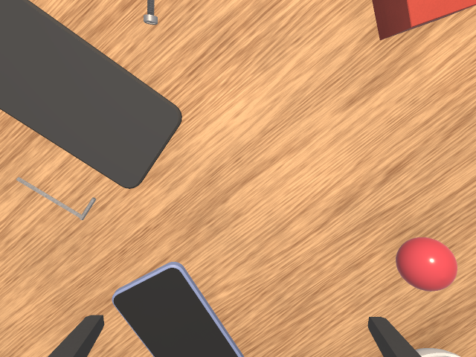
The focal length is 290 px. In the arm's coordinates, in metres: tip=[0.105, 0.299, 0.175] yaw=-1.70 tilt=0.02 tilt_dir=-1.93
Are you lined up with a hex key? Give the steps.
Hex key: at (59, 202)
Spot straight below the gripper: (233, 208)
Offset right in the image ~ -0.143 m
Offset up in the image ~ 0.007 m
Image right, in the arm's axes = (cos(yaw), sin(yaw)) = (cos(-1.70), sin(-1.70)) = (-0.129, -0.992)
Image up, in the arm's axes = (-sin(yaw), cos(yaw)) = (0.992, -0.129)
Move = offset right * image right + offset up * image up = -0.143 * (-0.129, -0.992) + 0.007 * (0.992, -0.129) = (0.025, 0.141) m
New position = tip + move = (0.105, 0.299) + (0.025, 0.141) = (0.130, 0.440) m
Distance to move = sqrt(0.025**2 + 0.141**2) = 0.143 m
Lined up (within 0.02 m)? 0.143 >= 0.02, so no
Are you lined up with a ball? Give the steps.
Ball: at (426, 264)
Spot straight below the gripper: (233, 208)
Offset right in the image ~ 0.147 m
Offset up in the image ~ -0.030 m
Image right, in the arm's axes = (cos(yaw), sin(yaw)) = (cos(-1.70), sin(-1.70)) = (-0.129, -0.992)
Image up, in the arm's axes = (-sin(yaw), cos(yaw)) = (0.992, -0.129)
Move = offset right * image right + offset up * image up = 0.147 * (-0.129, -0.992) + (-0.030) * (0.992, -0.129) = (-0.049, -0.142) m
New position = tip + move = (0.105, 0.299) + (-0.049, -0.142) = (0.056, 0.157) m
Distance to move = sqrt((-0.049)**2 + (-0.142)**2) = 0.150 m
Lined up (within 0.02 m)? 0.150 >= 0.02, so no
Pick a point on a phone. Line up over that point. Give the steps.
Phone: at (173, 315)
Spot straight below the gripper: (233, 208)
Offset right in the image ~ -0.054 m
Offset up in the image ~ -0.099 m
Image right, in the arm's axes = (cos(yaw), sin(yaw)) = (cos(-1.70), sin(-1.70)) = (-0.129, -0.992)
Image up, in the arm's axes = (-sin(yaw), cos(yaw)) = (0.992, -0.129)
Move = offset right * image right + offset up * image up = -0.054 * (-0.129, -0.992) + (-0.099) * (0.992, -0.129) = (-0.091, 0.066) m
New position = tip + move = (0.105, 0.299) + (-0.091, 0.066) = (0.014, 0.365) m
Distance to move = sqrt((-0.091)**2 + 0.066**2) = 0.112 m
Lined up before the move (within 0.02 m)? 0.112 >= 0.02, so no
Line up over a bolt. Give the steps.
Bolt: at (150, 13)
Spot straight below the gripper: (233, 208)
Offset right in the image ~ -0.058 m
Offset up in the image ~ 0.147 m
Image right, in the arm's axes = (cos(yaw), sin(yaw)) = (cos(-1.70), sin(-1.70)) = (-0.129, -0.992)
Image up, in the arm's axes = (-sin(yaw), cos(yaw)) = (0.992, -0.129)
Move = offset right * image right + offset up * image up = -0.058 * (-0.129, -0.992) + 0.147 * (0.992, -0.129) = (0.153, 0.039) m
New position = tip + move = (0.105, 0.299) + (0.153, 0.039) = (0.258, 0.338) m
Distance to move = sqrt(0.153**2 + 0.039**2) = 0.158 m
Lined up before the move (within 0.02 m)? 0.158 >= 0.02, so no
